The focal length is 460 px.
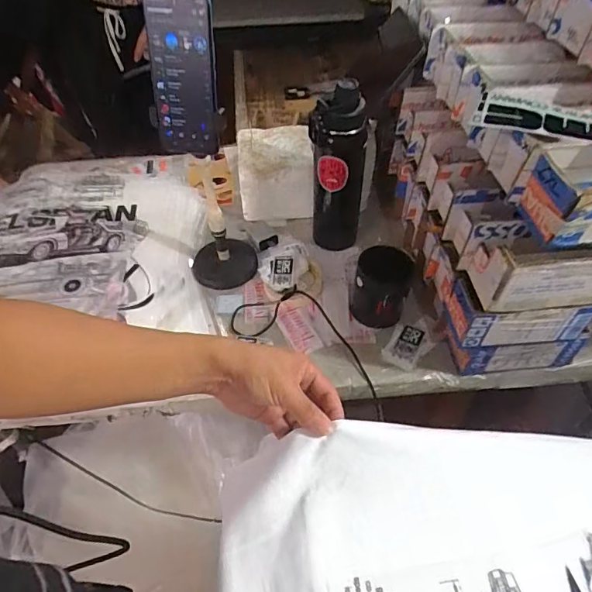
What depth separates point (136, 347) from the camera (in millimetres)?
390

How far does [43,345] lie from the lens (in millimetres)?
352

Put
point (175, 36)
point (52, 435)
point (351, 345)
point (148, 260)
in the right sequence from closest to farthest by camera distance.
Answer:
1. point (175, 36)
2. point (351, 345)
3. point (148, 260)
4. point (52, 435)

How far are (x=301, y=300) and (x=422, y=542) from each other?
0.40 m

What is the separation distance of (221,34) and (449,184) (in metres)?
1.12

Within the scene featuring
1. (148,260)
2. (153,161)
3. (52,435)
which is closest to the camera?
(148,260)

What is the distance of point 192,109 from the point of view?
0.55 metres

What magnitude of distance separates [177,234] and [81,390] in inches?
20.91

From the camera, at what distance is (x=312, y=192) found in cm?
81.7

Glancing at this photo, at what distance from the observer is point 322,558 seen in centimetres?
37.7

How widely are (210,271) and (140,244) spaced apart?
14.9 cm

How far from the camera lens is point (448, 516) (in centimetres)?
39.3

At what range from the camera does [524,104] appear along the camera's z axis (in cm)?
45.9

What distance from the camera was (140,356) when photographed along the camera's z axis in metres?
0.39

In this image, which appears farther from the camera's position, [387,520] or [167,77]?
[167,77]

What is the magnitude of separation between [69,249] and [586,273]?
2.508ft

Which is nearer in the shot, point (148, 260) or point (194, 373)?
point (194, 373)

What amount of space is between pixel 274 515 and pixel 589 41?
59.5 cm

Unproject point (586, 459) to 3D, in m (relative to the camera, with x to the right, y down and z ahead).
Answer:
(0.267, 0.151, 0.422)

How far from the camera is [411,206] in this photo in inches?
27.60

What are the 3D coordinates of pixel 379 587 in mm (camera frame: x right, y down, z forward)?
(66, 230, 362)

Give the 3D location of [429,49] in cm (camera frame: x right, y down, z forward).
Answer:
(18.6, -34.4, 63.8)
